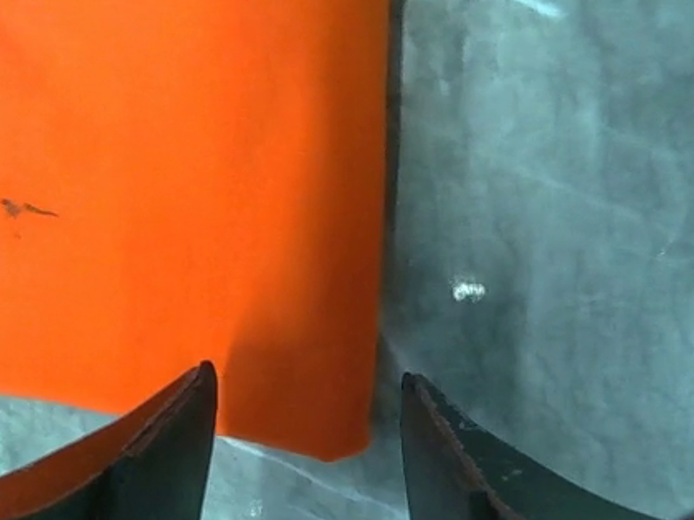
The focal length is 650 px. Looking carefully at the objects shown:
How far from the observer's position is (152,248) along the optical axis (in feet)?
0.546

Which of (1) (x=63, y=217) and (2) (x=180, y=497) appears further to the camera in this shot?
(1) (x=63, y=217)

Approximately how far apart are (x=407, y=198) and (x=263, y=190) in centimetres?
3.5

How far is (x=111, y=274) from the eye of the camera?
170 mm

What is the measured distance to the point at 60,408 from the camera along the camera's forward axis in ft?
0.633

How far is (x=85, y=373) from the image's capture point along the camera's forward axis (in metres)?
0.178

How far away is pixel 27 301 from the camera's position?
17.7 cm

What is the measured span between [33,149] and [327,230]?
0.265ft

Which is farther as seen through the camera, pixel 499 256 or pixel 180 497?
pixel 499 256

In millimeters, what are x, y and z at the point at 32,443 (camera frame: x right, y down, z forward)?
(-99, 58, 196)

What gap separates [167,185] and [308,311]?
48 millimetres

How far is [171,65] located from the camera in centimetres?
15.6

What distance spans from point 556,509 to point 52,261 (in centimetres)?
14.8

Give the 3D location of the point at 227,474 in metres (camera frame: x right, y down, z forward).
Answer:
(-0.034, 0.060, 0.176)

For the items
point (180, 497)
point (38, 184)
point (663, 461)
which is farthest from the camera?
point (38, 184)

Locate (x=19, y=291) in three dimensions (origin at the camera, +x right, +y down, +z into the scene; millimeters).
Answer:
(-91, 9, 177)

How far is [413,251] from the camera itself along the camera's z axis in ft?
0.525

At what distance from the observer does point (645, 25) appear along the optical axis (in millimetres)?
145

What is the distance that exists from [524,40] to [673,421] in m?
0.093

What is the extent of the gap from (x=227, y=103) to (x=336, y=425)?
0.267 feet

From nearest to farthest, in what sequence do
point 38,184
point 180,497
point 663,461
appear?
1. point 180,497
2. point 663,461
3. point 38,184

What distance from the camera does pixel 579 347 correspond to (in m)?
0.149

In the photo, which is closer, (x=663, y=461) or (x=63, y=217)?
(x=663, y=461)
